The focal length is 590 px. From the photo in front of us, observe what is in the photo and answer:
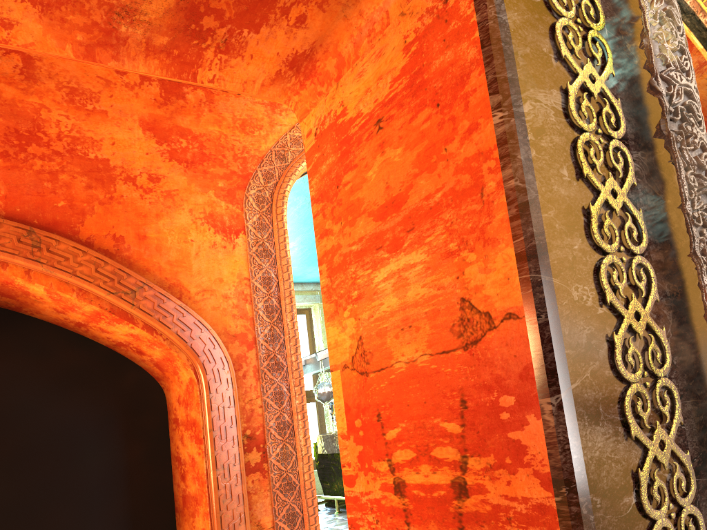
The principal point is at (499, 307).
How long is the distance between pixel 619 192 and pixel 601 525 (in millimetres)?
876

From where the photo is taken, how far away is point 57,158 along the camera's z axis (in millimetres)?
3549

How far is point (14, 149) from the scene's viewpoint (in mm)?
3420

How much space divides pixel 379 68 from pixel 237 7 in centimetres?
44

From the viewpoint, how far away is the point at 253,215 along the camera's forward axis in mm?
4243

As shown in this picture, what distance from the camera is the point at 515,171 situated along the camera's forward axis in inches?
56.2

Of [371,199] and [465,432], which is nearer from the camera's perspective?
[465,432]

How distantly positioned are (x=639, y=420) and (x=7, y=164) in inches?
152

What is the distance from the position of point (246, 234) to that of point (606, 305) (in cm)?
342

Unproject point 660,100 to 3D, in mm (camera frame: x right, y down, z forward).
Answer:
(481, -616, 1752)

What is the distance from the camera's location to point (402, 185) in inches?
70.0

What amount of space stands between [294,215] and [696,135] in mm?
7604

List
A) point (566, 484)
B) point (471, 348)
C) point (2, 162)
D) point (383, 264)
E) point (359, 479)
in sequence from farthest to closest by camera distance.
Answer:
point (2, 162), point (359, 479), point (383, 264), point (471, 348), point (566, 484)

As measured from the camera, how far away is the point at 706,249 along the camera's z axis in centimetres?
171

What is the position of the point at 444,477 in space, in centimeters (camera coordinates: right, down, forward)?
(-13, 48, 165)

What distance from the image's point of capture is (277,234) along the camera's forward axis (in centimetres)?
429

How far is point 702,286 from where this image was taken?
1.66m

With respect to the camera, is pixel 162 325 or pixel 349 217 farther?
pixel 162 325

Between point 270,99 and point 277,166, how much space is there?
234 cm

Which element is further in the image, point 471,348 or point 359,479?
point 359,479

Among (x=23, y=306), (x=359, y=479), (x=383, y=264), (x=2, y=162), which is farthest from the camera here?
(x=23, y=306)

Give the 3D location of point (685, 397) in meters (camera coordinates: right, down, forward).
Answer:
(0.54, 0.25, 1.66)

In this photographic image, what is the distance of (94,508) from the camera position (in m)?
3.97
